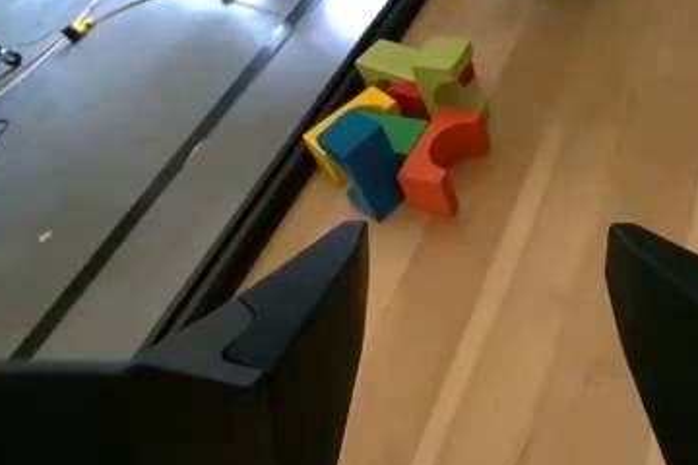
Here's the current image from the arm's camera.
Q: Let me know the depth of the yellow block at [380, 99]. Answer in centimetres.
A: 42.3 cm
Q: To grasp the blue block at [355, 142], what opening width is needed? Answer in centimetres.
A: 3.1 cm
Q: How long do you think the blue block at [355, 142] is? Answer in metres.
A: 0.065 m
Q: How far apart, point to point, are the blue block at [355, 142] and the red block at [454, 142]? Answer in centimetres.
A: 6.9 cm
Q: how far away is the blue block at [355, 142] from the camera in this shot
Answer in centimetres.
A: 35.4 cm
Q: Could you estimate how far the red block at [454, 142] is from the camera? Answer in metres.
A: 0.391 m
